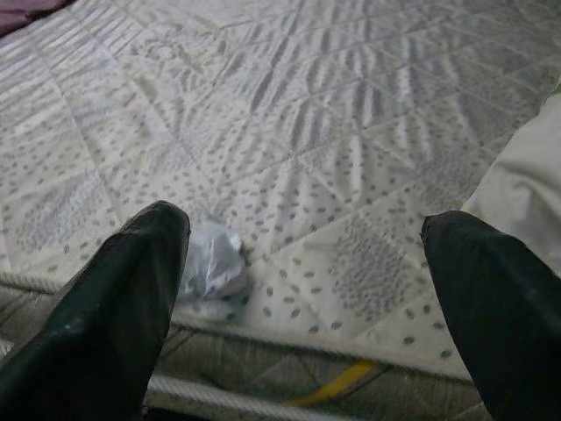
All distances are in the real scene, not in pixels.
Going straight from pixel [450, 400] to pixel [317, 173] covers 9.4 inches.
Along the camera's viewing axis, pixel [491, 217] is 12.1 inches out.
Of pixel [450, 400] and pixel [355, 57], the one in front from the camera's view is pixel [450, 400].
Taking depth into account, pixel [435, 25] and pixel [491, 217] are 21.2 inches apart.
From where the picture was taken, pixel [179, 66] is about 22.9 inches away.
